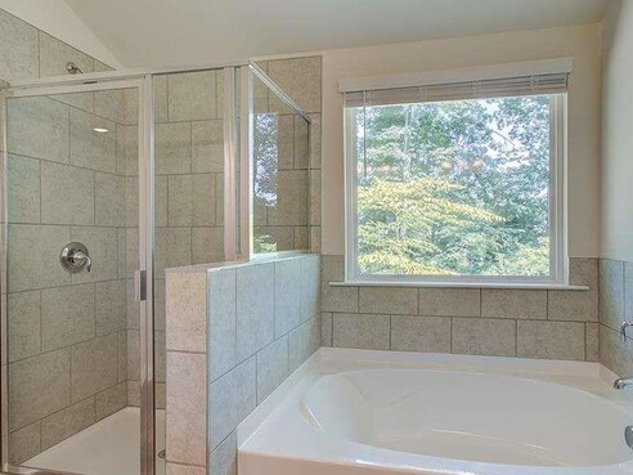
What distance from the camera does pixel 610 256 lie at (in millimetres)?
2001

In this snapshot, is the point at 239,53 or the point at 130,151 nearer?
the point at 130,151

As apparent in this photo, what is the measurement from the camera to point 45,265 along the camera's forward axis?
2.14 m

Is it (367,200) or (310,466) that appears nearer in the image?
(310,466)

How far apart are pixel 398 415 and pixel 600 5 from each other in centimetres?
219

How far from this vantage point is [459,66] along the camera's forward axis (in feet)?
7.59

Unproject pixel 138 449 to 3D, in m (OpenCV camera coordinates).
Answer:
(-0.78, 0.93, 1.92)

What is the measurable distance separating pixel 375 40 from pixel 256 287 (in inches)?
61.8

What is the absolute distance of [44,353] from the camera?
2149mm

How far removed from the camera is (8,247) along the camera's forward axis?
1.99m

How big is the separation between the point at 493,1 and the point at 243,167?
1.43 m

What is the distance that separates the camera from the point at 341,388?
2.16 meters

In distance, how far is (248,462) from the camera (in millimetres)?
1448

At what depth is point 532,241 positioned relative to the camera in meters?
2.27

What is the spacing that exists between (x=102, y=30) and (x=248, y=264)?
1796 millimetres

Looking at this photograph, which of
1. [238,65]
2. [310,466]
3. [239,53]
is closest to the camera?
[310,466]

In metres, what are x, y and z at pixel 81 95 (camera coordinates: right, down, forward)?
(-1.12, -0.67, 2.10)

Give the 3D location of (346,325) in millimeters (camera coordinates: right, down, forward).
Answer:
(172, 497, 2475)

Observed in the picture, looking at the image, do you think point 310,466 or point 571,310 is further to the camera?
point 571,310

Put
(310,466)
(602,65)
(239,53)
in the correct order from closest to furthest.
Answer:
(310,466) → (602,65) → (239,53)

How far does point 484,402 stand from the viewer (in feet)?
7.12

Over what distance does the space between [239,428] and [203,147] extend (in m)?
1.52

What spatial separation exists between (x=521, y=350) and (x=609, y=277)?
0.55m
